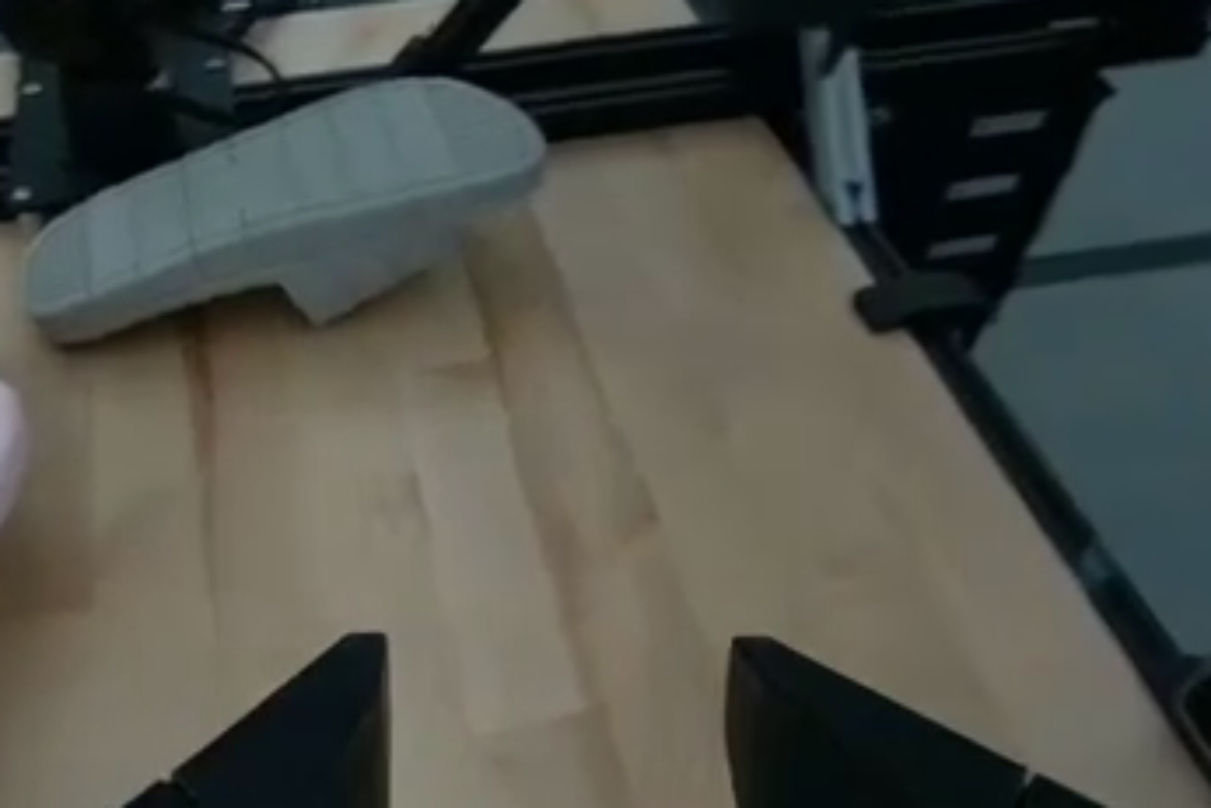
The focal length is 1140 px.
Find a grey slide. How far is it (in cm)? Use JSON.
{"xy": [323, 201], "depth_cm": 51.1}
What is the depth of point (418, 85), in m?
0.557
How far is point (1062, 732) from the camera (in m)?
0.401
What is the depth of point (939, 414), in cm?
50.1
